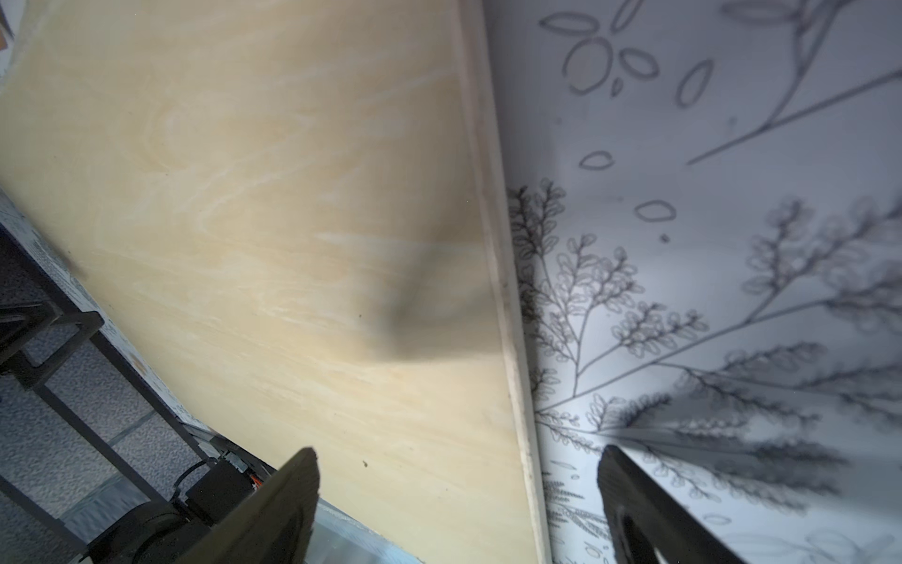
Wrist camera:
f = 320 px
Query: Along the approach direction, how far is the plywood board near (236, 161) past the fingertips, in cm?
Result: Around 3.9 cm
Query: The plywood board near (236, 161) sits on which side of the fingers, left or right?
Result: Left
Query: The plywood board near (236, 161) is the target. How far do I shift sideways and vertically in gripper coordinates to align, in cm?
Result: 6.8 cm left; 7.6 cm up
